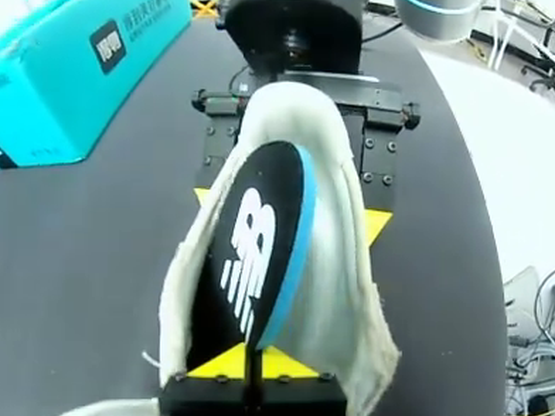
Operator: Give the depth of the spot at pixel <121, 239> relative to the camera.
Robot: 21.9 cm
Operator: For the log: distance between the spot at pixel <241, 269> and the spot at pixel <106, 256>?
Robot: 15.4 cm
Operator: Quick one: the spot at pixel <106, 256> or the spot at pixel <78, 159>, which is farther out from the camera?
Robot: the spot at pixel <78, 159>
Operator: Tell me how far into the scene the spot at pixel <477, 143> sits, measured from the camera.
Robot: 138.5 cm
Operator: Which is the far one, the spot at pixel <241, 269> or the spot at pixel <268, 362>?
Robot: the spot at pixel <241, 269>
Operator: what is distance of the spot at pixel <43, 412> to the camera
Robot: 13.3 cm
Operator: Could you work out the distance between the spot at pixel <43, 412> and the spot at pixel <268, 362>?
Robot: 20.6 cm
